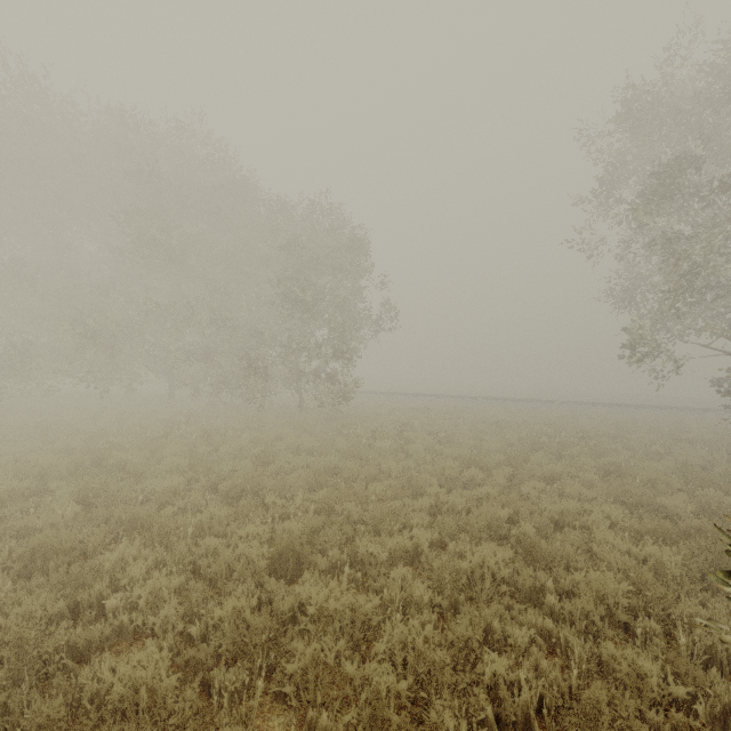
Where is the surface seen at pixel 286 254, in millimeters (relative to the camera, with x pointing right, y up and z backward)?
(-3780, 5303, -17406)

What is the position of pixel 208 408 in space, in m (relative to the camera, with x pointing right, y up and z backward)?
(-8.84, -2.41, -20.56)

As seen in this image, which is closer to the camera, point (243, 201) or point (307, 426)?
point (307, 426)

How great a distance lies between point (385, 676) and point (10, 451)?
13.3 meters

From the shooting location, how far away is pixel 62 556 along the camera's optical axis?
17.9 feet

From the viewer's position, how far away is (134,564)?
532 cm

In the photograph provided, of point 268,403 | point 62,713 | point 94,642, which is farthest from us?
point 268,403

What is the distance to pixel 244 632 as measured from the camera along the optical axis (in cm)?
385

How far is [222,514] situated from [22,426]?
41.8 ft

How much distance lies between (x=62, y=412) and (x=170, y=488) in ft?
42.7

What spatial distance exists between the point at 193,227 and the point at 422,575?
62.3 ft

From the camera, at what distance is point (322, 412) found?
852 inches

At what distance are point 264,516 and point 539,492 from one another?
658 centimetres

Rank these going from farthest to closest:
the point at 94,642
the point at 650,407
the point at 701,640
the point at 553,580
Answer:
1. the point at 650,407
2. the point at 553,580
3. the point at 701,640
4. the point at 94,642

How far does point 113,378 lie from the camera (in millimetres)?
19375

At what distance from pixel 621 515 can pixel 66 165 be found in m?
29.1

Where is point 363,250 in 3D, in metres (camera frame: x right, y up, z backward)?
(-0.09, 5.95, -18.95)

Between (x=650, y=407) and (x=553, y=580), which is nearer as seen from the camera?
(x=553, y=580)

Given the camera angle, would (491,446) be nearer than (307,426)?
Yes

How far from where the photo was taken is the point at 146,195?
56.1ft

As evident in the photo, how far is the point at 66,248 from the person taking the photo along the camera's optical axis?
20.4 meters

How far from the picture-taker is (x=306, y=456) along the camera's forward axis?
39.4ft

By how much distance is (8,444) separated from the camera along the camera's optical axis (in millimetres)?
11305
